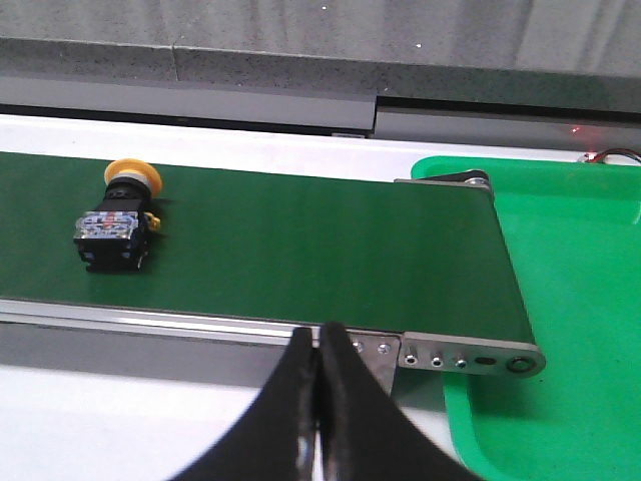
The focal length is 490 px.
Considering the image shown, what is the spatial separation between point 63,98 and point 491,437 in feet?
1.833

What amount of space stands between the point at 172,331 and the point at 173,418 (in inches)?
2.37

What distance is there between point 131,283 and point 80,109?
1.218ft

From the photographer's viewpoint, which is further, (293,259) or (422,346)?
(293,259)

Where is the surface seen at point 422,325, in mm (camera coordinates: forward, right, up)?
(285, 61, -55)

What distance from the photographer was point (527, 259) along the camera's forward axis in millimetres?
427

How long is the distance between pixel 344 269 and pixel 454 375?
0.306 feet

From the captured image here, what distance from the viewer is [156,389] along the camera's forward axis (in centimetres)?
32.6

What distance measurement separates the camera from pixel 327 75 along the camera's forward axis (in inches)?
20.82

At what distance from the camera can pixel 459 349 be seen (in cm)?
27.7

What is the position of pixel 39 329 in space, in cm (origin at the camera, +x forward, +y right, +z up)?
(33.0, -18.4, -6.6)

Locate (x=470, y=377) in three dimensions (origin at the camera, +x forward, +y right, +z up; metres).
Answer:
(0.336, 0.104, -0.101)

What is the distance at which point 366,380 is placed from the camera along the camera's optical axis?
0.087 metres

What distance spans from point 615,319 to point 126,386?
0.357m

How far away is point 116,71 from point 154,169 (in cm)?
24.3

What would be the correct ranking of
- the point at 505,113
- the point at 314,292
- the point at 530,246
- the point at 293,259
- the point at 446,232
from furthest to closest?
1. the point at 505,113
2. the point at 530,246
3. the point at 446,232
4. the point at 293,259
5. the point at 314,292

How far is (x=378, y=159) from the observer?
54.5 centimetres

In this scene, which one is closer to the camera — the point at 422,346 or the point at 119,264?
the point at 422,346

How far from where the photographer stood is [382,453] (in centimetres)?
6.6

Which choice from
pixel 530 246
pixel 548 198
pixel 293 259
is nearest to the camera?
pixel 293 259

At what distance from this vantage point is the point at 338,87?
538mm

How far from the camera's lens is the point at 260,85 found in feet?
1.786

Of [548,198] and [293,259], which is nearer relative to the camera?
[293,259]
